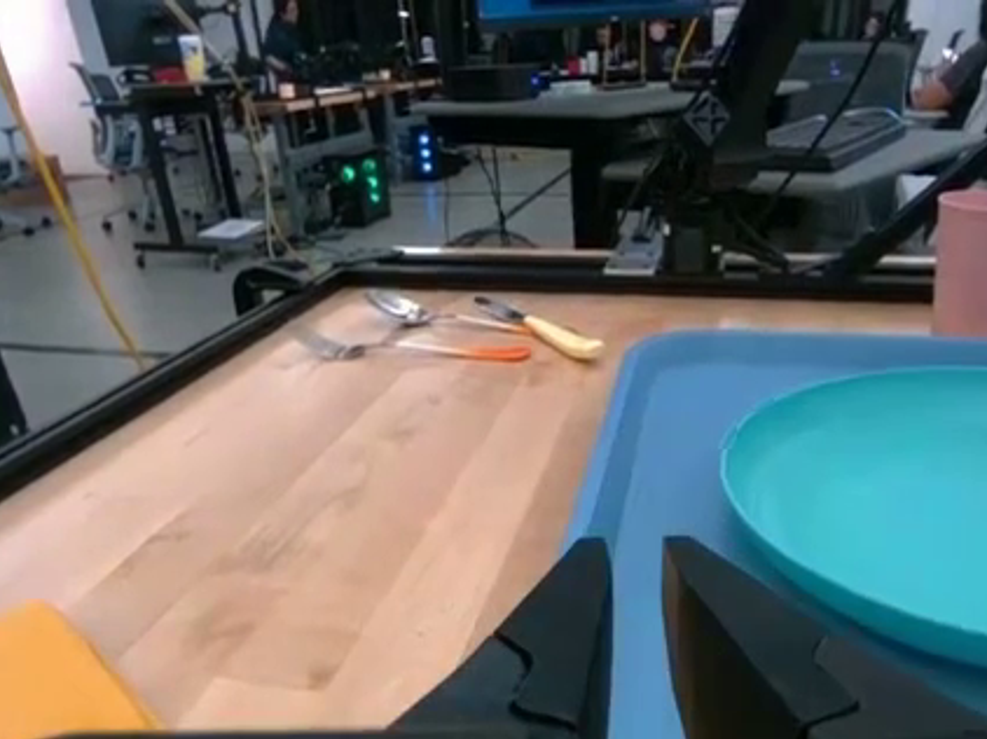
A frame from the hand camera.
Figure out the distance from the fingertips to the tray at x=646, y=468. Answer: 33.8 centimetres
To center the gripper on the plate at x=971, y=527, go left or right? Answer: right
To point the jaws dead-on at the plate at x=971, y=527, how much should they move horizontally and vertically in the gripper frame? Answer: right 19.7 centimetres, down 12.0 centimetres
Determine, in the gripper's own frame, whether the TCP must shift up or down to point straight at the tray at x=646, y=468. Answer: down
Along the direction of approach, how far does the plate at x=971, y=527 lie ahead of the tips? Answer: 24.2 centimetres
